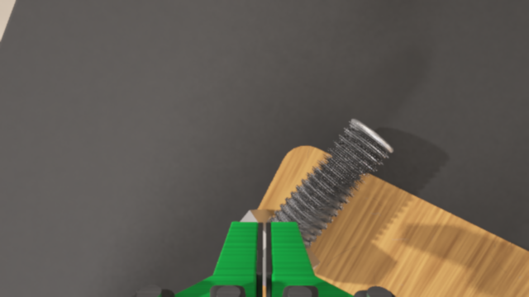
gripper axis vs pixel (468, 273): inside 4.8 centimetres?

no

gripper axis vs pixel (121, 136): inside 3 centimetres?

no

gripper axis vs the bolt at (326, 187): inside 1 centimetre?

no

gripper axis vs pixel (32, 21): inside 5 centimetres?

no

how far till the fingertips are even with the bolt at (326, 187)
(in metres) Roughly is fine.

0.03

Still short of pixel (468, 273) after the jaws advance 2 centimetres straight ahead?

yes

